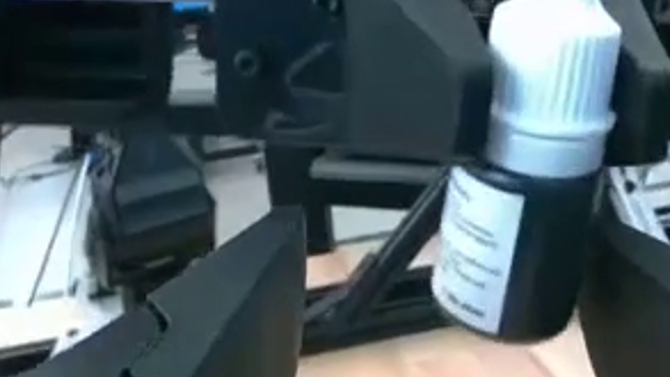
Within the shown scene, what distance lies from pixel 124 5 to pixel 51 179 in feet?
13.514

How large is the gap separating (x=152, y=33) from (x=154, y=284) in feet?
1.412

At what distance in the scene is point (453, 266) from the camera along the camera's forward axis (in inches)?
3.65

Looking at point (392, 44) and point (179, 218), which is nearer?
point (392, 44)

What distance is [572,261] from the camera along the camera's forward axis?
0.089m

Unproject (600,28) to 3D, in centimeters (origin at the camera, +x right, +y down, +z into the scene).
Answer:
(2.9, -1.7, 7.8)

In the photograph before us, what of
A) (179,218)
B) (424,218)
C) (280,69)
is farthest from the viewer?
(424,218)

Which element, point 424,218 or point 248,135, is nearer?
point 248,135

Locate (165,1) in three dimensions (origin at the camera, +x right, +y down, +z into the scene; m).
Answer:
(-0.034, -0.038, 0.149)

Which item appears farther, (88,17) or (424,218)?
(424,218)

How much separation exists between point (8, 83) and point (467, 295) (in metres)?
0.111

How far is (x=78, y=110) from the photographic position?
15.8 cm

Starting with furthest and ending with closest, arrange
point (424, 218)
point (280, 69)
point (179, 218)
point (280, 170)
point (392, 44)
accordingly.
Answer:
1. point (280, 170)
2. point (424, 218)
3. point (179, 218)
4. point (280, 69)
5. point (392, 44)

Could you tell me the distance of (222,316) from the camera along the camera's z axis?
74mm

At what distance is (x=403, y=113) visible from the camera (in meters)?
0.096

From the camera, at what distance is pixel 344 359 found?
57.1 cm

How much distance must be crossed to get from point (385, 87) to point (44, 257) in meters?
3.169

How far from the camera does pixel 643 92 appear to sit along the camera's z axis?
82 mm

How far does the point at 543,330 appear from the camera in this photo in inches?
3.64

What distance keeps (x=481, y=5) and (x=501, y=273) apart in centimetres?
8.0

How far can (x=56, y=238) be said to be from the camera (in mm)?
3215

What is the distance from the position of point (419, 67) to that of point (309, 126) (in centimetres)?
4.8

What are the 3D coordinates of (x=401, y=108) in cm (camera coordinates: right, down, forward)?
(0.9, -1.1, 9.7)
